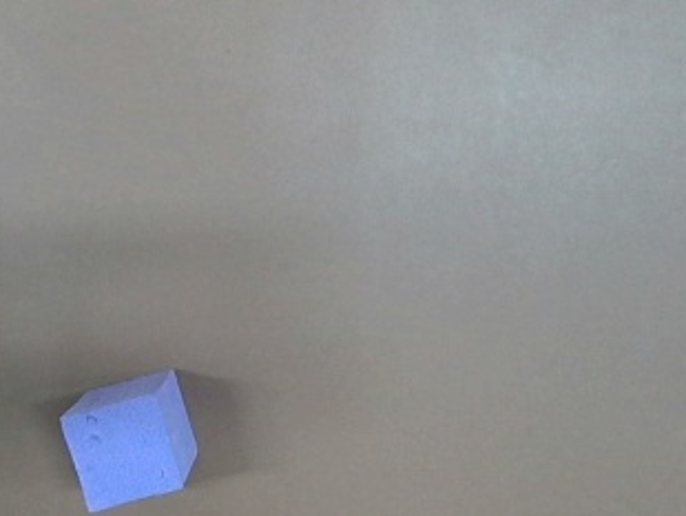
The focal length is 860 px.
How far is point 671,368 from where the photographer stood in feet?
1.85

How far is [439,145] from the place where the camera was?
0.54 meters

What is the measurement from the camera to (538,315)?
22.01 inches

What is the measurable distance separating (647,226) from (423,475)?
0.22m

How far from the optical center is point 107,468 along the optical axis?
495 mm

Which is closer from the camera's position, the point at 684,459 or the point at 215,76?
the point at 215,76

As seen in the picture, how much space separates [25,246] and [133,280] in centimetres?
7.3

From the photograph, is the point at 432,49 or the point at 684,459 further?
the point at 684,459

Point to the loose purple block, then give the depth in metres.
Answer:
(131, 437), 0.494 metres

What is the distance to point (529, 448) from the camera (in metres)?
0.57

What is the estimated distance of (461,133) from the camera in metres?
0.54

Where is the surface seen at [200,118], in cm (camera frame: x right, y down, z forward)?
(-9.0, -8.8, 53.7)

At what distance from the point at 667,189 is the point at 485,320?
0.464 ft

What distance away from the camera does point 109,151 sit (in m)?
0.54

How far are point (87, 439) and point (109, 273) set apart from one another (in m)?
0.11

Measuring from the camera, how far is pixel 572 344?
1.843ft

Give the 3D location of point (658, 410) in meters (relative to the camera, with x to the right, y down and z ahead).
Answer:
(0.206, 0.100, 0.569)
